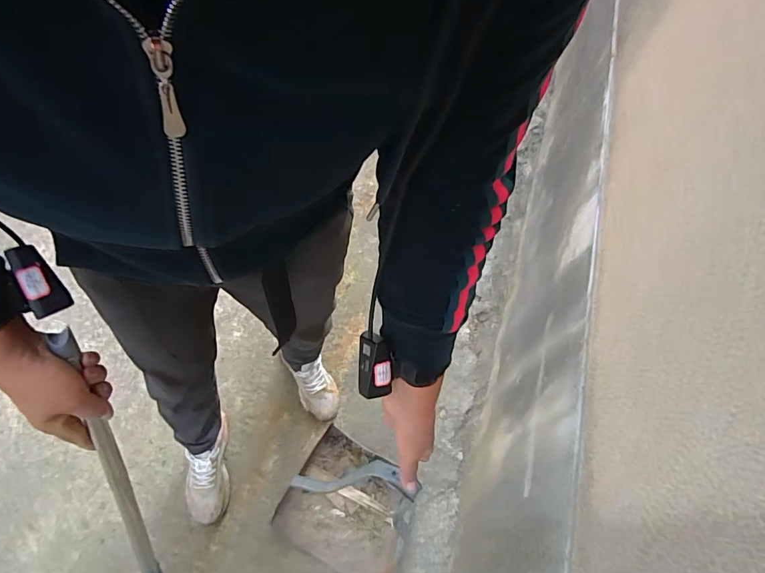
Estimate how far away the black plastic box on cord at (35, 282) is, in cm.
40.5
